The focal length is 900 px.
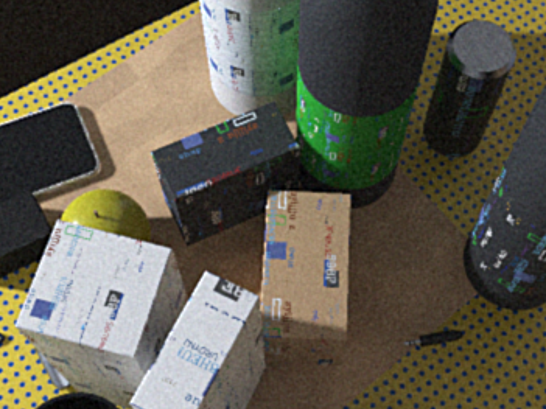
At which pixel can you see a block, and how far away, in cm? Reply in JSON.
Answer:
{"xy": [5, 237], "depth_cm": 72.1}

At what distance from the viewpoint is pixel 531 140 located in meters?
0.547

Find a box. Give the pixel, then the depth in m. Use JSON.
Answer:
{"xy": [204, 374], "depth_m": 0.525}

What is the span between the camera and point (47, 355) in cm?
58.8

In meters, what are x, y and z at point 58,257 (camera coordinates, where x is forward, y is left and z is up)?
(0.551, 0.128, -0.032)

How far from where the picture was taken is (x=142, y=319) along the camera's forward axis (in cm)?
53.4

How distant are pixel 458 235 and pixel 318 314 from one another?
17.2 centimetres

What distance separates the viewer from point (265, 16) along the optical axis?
670mm

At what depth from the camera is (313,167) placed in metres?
0.724

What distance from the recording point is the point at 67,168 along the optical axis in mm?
778

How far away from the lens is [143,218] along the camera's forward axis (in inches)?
28.22

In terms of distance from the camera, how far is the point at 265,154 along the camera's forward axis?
2.255ft

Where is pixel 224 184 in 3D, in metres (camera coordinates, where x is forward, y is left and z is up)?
(0.687, 0.036, 0.015)
